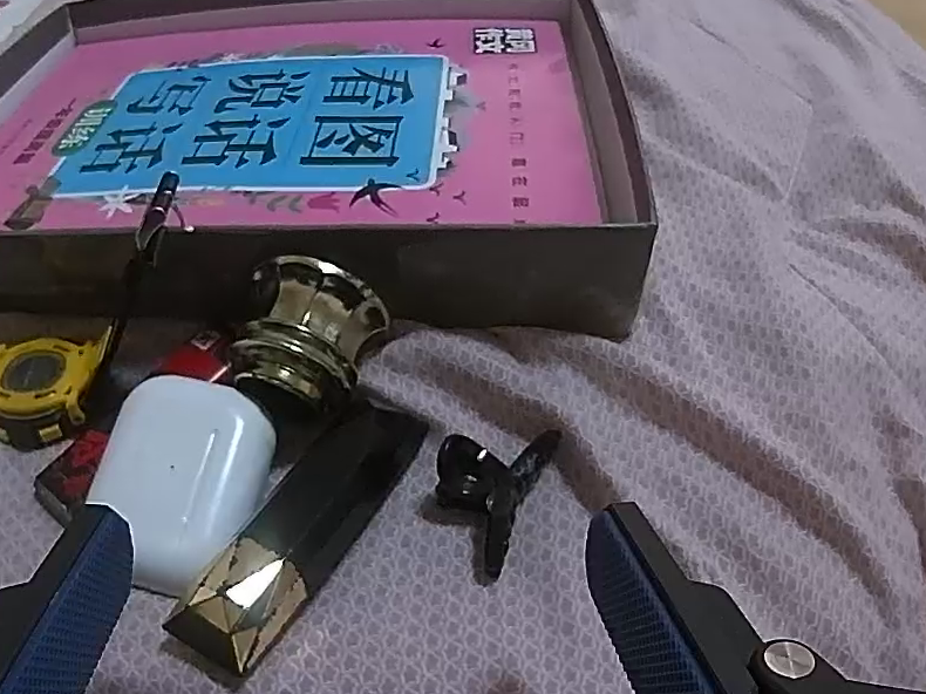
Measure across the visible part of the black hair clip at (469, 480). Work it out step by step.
Actual span ≈ 2.4 cm
Endpoints: (436, 466), (522, 505)
Apparent span = sqrt((522 - 436)^2 + (505 - 466)^2) = 94 px
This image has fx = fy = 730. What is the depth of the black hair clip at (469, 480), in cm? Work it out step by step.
Distance = focal length * actual span / apparent span = 730 * 2.4 / 94 = 18.6 cm
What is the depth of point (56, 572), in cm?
9.1
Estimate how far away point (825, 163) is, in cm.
26.2
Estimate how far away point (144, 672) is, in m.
0.150
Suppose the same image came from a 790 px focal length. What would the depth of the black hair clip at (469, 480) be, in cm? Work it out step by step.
Distance = focal length * actual span / apparent span = 790 * 2.4 / 94 = 20.2 cm
